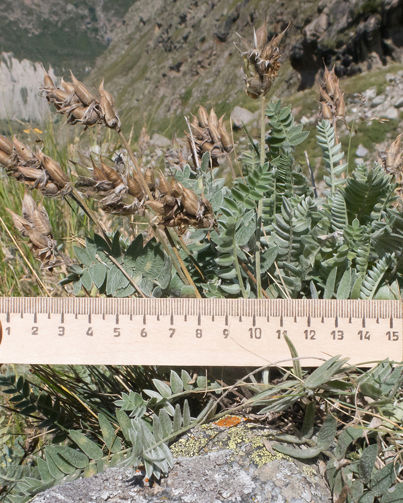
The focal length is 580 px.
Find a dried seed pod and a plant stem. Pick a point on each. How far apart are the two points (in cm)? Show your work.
Dried seed pod: pixel (54, 170), depth ≈ 22.5 cm
Plant stem: pixel (261, 201), depth ≈ 23.7 cm
Difference in the image plane ≈ 8.2 cm
Depth difference = 23.7 − 22.5 = 1.2 cm
Total distance = √(difference in the image plane² + depth difference²) = √(8.2² + 1.2²) = 8.3 cm
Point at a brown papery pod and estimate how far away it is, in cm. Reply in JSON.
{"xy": [82, 91], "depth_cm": 21.7}
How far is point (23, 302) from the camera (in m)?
0.241
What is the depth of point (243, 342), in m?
0.224
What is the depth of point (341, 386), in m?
0.199
